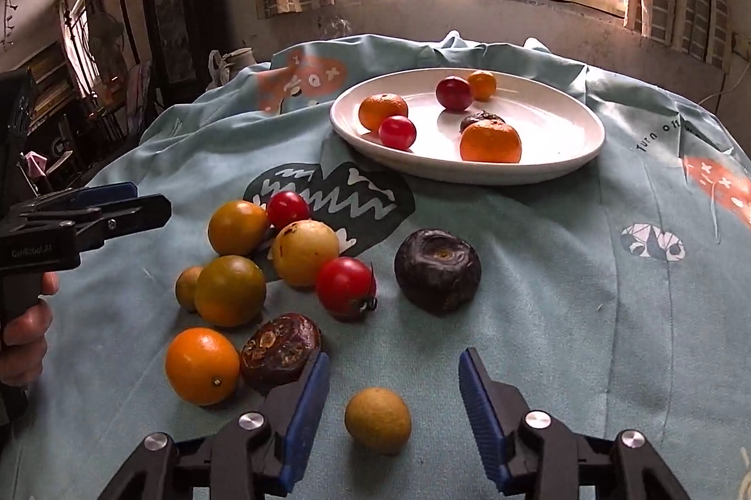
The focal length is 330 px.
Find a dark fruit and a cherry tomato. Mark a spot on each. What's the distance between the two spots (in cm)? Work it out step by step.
Dark fruit: pixel (437, 267), depth ~ 15.8 cm
Cherry tomato: pixel (346, 282), depth ~ 15.8 cm
Difference across the image ~ 4.4 cm
Depth difference = 15.8 - 15.8 = 0.0 cm
Straight-line distance = sqrt(difference across the image**2 + depth difference**2) = sqrt(4.4**2 + 0.0**2) = 4.4 cm
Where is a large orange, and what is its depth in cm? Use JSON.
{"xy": [202, 363], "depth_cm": 12.4}
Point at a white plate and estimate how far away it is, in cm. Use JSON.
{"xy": [560, 132], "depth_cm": 28.0}
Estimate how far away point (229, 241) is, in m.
0.191
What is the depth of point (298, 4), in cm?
87.2
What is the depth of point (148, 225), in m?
0.143
